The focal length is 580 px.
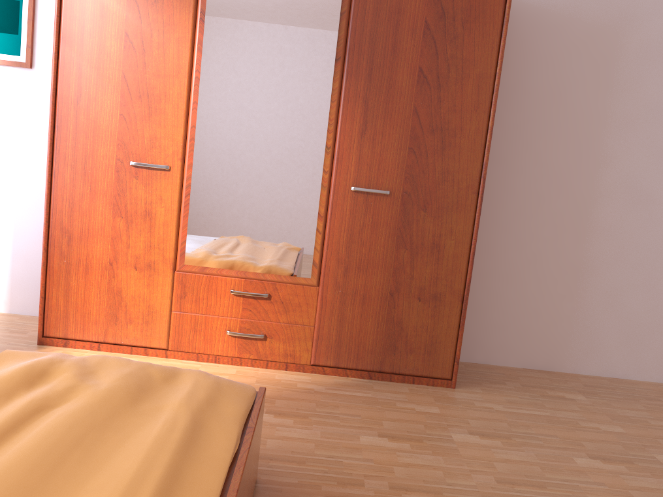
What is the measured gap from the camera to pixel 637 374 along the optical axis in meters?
3.30

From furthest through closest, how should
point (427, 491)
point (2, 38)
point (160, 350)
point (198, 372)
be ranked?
point (2, 38) > point (160, 350) > point (427, 491) > point (198, 372)

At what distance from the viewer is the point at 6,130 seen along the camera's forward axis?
3081 mm

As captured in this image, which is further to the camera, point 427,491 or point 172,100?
point 172,100

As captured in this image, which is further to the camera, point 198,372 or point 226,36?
point 226,36

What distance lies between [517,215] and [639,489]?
1.55 m

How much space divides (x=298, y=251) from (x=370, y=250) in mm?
341

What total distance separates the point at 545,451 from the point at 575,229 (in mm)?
1411

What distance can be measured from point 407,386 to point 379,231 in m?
0.75

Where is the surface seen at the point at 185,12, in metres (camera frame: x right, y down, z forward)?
(-0.65, -1.05, 2.58)

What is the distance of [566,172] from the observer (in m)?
3.15

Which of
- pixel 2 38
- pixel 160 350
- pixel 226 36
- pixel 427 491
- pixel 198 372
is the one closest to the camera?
pixel 198 372

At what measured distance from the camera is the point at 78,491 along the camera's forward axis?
107cm

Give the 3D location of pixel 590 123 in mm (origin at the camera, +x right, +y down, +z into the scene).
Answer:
(1392, -672, 3120)

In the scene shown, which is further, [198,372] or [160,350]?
[160,350]

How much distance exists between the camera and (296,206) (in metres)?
2.69

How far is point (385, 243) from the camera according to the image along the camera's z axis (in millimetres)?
2720

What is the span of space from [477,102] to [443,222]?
0.57m

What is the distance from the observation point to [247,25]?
259cm

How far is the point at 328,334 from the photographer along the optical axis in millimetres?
2772

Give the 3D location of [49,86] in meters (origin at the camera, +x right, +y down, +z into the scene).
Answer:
(-1.49, -0.86, 3.06)

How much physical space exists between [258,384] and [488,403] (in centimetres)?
106

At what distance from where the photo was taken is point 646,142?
10.3 feet
